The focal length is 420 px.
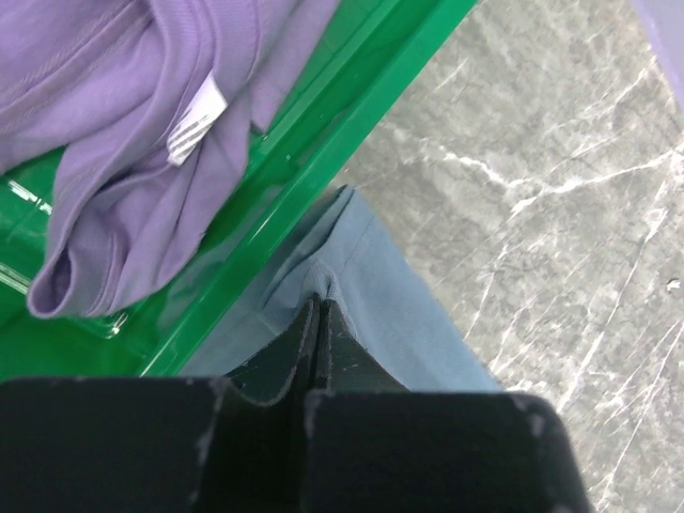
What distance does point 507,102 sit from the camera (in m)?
0.250

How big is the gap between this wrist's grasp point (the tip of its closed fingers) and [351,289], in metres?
0.085

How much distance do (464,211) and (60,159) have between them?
0.206 m

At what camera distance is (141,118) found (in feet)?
0.426

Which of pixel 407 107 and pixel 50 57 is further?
pixel 407 107

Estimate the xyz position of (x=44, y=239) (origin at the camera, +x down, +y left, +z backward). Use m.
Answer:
(-0.008, 0.122, -0.170)

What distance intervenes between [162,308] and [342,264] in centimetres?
9.4

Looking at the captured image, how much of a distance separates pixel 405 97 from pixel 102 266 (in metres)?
0.168

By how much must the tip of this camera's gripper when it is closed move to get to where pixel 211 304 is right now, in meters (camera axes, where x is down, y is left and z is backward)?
(-0.003, 0.038, 0.008)

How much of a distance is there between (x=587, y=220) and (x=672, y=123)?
0.109 m

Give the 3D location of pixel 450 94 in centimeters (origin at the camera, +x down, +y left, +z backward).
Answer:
(-9.3, -6.2, -23.4)

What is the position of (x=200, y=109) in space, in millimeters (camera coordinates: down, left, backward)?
(-48, 45, -134)

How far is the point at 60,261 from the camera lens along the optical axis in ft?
0.493

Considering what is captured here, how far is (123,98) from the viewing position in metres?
0.140

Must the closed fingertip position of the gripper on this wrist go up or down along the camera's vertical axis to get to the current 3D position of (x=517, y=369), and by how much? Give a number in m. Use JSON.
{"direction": "down", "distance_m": 0.060}

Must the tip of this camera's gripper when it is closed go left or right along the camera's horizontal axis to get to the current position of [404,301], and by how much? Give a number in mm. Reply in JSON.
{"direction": "right", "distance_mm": 44}

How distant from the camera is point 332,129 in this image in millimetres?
151

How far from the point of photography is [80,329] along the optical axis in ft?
0.578

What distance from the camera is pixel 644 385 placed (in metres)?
0.361

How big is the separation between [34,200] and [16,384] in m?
0.167

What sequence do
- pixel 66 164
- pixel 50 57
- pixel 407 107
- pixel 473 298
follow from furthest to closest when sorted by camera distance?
pixel 473 298 → pixel 407 107 → pixel 66 164 → pixel 50 57

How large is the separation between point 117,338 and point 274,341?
0.116 meters

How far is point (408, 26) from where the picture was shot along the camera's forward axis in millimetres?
170

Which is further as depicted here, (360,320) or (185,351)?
(360,320)

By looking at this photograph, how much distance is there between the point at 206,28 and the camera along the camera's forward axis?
0.423 ft

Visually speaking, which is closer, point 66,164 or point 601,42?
point 66,164

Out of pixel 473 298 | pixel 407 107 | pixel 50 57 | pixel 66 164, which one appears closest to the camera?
pixel 50 57
